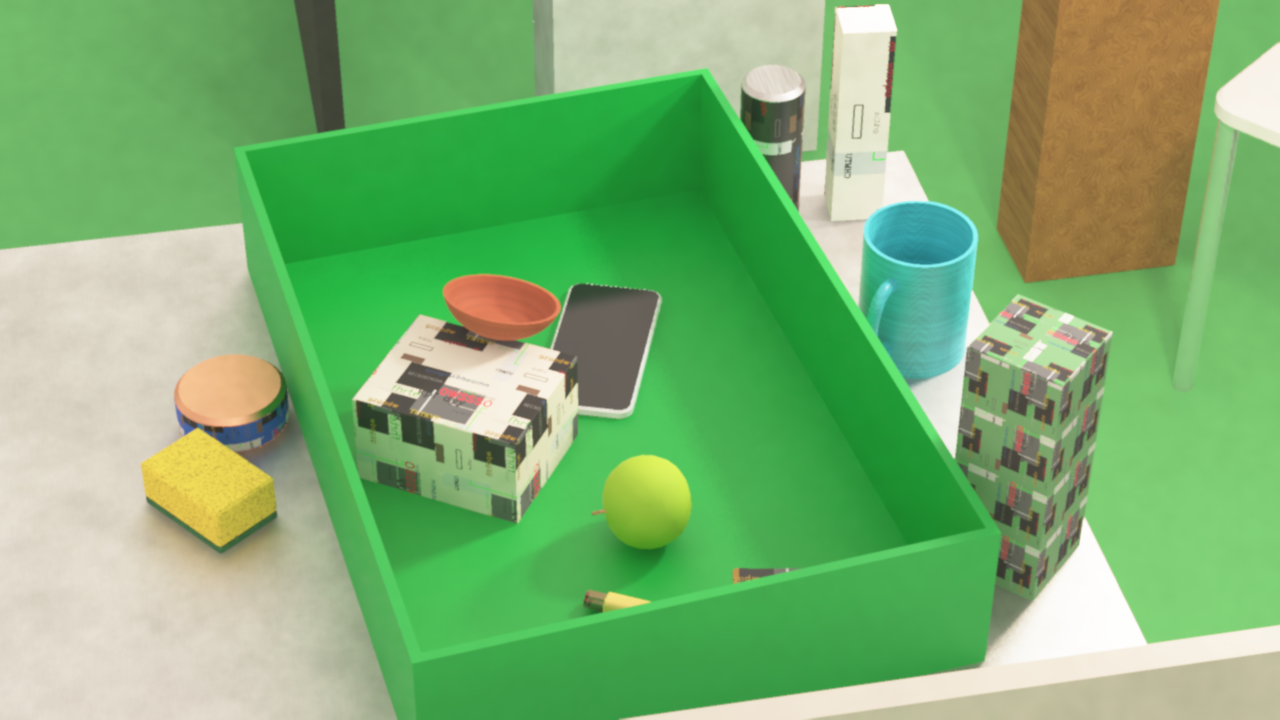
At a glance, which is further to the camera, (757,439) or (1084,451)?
(757,439)

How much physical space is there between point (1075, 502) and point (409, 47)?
8.174 feet

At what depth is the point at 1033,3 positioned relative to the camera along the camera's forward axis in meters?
3.44

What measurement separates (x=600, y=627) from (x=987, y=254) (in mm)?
2157

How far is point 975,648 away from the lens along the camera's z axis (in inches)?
68.77

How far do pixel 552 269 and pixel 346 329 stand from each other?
0.18 meters

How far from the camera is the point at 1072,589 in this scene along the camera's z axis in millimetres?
1814

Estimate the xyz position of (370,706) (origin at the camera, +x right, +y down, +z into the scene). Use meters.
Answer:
(-0.182, 0.235, 1.722)

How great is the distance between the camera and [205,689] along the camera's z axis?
5.688ft

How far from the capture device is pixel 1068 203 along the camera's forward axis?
3.55 m

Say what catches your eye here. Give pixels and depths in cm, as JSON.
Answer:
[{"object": "box", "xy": [466, 418], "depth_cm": 183.4}, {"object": "phone", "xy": [607, 344], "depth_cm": 201.2}]

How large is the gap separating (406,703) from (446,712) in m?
0.04

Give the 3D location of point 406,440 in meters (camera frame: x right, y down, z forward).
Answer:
(-0.170, 0.059, 1.854)

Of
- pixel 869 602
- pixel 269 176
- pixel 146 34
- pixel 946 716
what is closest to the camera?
pixel 946 716

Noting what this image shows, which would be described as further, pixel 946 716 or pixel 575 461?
pixel 575 461

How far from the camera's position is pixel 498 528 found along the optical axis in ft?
6.09

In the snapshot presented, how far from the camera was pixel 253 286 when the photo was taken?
2.09 meters

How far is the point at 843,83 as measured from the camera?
207.6cm
